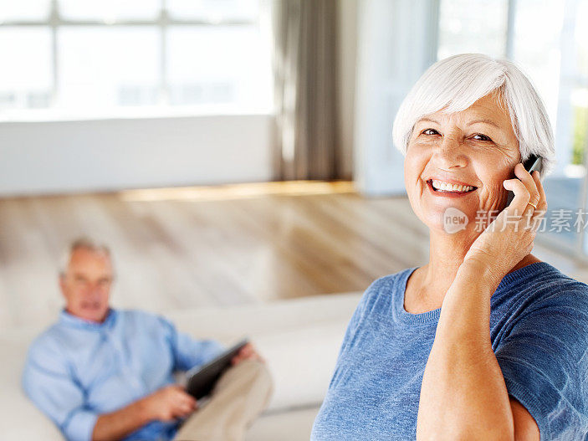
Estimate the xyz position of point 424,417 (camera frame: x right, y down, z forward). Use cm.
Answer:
(14, 21, 83)

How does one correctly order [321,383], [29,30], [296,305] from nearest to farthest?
[321,383]
[296,305]
[29,30]

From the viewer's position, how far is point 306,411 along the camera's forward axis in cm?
246

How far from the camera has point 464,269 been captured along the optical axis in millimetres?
875

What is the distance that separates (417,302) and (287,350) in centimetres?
136

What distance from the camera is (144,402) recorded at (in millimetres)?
2268

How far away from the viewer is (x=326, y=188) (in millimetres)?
7160

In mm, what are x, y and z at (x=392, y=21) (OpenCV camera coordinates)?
(815, -1643, 6617)

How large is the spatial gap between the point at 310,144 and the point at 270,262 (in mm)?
2454

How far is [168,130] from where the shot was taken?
7.02 meters

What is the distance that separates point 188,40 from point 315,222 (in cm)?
219

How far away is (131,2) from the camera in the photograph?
6.86 m

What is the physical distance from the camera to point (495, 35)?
231 inches

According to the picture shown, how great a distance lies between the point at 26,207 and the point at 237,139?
1944 millimetres

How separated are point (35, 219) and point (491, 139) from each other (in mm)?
5484

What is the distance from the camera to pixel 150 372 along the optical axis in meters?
2.50

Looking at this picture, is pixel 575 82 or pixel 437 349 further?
pixel 575 82

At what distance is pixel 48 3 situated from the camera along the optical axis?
260 inches

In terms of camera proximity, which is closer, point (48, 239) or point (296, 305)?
point (296, 305)

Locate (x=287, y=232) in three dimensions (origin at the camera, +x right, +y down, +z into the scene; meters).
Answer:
(-0.05, 0.08, 5.78)

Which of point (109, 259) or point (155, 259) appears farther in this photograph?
point (155, 259)

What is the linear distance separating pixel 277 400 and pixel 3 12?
17.2ft

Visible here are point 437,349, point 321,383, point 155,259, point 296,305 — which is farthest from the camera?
point 155,259
